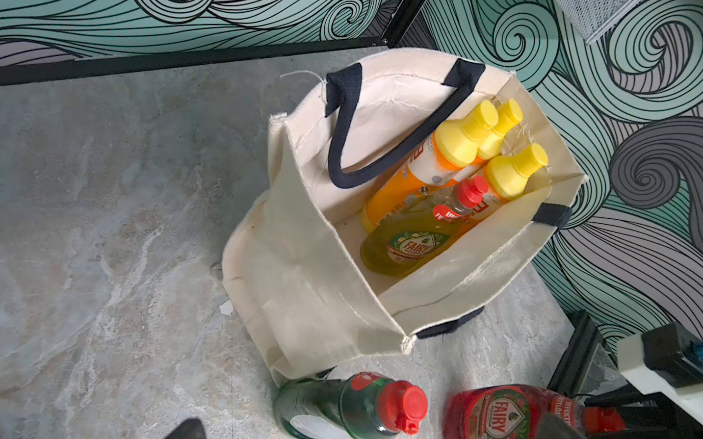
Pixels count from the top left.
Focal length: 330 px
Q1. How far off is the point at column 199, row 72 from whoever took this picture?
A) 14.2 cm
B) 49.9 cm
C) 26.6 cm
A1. B

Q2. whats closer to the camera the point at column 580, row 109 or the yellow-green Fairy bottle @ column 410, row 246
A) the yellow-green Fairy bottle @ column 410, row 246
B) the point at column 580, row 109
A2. A

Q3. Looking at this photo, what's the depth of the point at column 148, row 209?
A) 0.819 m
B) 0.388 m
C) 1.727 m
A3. B

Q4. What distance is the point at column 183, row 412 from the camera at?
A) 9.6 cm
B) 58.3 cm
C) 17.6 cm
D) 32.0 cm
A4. D

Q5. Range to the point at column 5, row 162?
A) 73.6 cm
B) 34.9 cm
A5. B

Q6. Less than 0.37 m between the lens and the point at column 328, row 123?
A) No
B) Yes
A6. B

